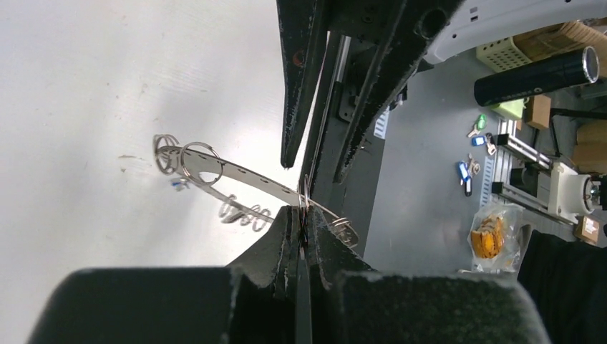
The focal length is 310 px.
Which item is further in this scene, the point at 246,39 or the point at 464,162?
the point at 464,162

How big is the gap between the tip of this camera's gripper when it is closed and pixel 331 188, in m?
0.37

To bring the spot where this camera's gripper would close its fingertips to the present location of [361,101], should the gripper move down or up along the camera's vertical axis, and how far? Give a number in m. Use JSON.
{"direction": "up", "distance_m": 0.049}

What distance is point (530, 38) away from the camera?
63.2cm

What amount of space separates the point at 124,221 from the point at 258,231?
0.17m

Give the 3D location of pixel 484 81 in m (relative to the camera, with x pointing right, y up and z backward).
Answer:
(0.416, 0.219, -0.724)

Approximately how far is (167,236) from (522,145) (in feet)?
2.85

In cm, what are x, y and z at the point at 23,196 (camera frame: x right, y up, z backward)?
(-29.2, -2.2, -31.6)

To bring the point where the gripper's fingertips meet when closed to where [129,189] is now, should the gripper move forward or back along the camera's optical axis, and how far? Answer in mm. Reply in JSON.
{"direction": "forward", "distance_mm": 216}

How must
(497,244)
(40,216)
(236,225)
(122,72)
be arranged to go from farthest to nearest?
(497,244) > (236,225) > (122,72) > (40,216)

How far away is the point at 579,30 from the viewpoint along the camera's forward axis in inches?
22.67

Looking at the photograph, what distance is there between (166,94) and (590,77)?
0.74 meters

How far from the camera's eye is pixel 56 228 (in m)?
0.33

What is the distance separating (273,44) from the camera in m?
0.47

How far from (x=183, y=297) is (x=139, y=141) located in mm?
392

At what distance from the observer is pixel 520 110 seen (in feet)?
2.59

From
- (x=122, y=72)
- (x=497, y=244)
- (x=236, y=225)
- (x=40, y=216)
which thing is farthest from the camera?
(x=497, y=244)

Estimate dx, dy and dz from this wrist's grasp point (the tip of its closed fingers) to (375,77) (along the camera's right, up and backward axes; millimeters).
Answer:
(29, 57, 26)

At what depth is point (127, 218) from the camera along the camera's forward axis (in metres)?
0.36

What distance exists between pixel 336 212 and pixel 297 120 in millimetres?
389

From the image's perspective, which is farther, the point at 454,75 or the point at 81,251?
the point at 454,75

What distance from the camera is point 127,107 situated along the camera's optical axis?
0.37 metres

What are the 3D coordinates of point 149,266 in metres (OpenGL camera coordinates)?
(-0.191, -0.110, -0.373)

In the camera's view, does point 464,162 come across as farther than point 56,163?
Yes

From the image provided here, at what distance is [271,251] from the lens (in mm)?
88

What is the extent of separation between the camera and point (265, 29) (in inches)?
18.16

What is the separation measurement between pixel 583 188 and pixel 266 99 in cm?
93.0
